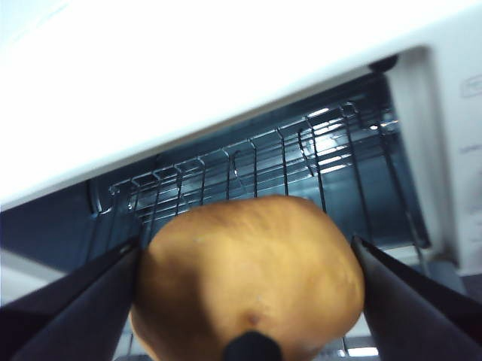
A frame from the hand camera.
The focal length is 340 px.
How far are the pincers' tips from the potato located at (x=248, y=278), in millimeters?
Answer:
The potato located at (x=248, y=278) is 37 millimeters away.
